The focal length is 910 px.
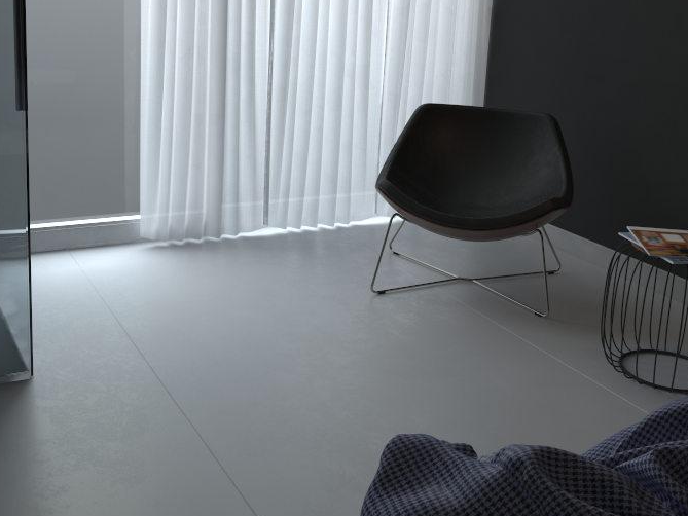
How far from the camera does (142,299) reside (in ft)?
11.4

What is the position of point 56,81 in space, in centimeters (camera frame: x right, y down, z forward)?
(-123, -75, 378)

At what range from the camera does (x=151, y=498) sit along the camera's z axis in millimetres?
2273

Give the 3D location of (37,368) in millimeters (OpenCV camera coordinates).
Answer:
(-968, 348, 2883)

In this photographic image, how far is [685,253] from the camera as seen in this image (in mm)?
2898

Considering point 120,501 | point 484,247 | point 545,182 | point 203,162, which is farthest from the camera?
point 484,247

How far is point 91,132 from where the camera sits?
3.92m

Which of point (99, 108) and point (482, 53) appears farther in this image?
point (482, 53)

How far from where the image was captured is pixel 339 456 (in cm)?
251

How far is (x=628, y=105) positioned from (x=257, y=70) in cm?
163

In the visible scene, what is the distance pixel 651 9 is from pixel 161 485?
2.71 metres

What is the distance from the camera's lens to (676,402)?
61.6 inches

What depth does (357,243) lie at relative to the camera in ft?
14.1

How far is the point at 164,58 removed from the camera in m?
3.79

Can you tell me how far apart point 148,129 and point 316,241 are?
948 mm

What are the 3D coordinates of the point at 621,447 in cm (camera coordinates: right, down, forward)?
(44, 30, 151)

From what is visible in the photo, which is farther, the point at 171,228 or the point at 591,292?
the point at 171,228

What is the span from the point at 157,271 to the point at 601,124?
203 cm

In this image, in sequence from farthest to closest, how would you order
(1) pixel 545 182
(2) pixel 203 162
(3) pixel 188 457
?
(2) pixel 203 162, (1) pixel 545 182, (3) pixel 188 457

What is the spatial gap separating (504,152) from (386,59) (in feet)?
2.64

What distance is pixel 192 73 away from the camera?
12.8 ft

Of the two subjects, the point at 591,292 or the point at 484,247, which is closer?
the point at 591,292

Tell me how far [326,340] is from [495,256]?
1.29 meters
